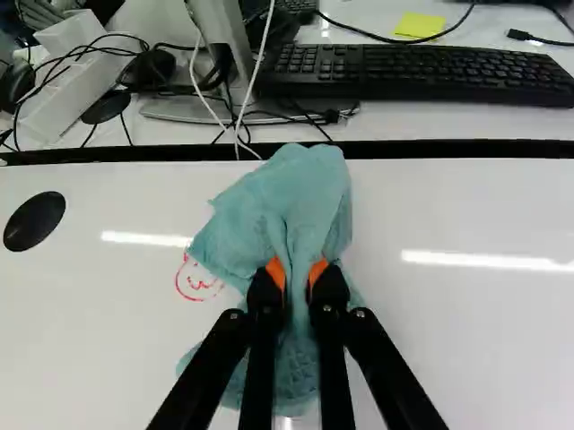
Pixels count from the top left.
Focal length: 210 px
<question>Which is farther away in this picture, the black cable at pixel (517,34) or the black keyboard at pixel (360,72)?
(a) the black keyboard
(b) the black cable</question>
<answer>(b)</answer>
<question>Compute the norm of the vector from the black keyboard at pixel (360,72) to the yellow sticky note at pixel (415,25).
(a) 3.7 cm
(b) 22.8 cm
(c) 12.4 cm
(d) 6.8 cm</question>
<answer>(b)</answer>
